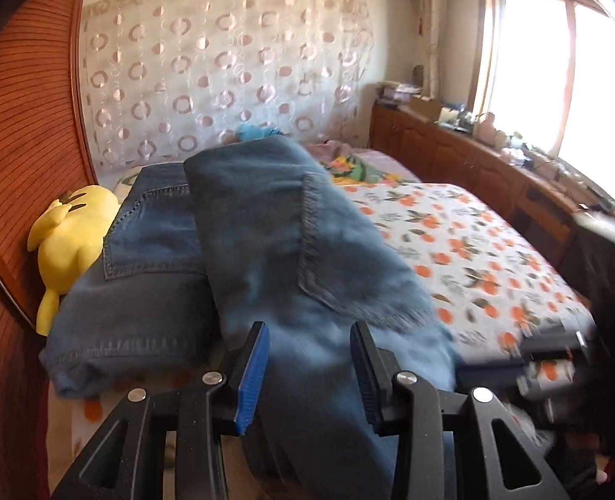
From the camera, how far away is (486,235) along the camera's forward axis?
35.7cm

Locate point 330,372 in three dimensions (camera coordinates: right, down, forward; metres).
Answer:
(0.011, 0.059, 0.117)

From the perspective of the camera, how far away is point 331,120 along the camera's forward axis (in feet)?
6.527

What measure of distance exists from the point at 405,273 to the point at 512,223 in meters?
1.504

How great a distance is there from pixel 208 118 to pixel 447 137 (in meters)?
1.686

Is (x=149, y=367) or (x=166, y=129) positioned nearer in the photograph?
(x=149, y=367)

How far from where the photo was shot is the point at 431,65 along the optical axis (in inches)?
61.19

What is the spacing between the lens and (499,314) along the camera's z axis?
0.754ft

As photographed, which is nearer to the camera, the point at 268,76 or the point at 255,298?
the point at 255,298

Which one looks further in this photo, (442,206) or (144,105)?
(144,105)

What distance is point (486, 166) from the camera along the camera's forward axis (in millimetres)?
1215

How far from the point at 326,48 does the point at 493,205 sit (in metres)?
1.651

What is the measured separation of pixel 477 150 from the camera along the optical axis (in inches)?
49.24

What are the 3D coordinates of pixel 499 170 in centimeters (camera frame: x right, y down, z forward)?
(108.5, -47.5, 113.6)

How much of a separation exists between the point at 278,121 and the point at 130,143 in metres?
1.176

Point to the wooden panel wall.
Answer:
(17, 152)

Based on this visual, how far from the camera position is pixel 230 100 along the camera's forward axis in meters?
1.654

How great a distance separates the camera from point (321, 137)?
205.6cm
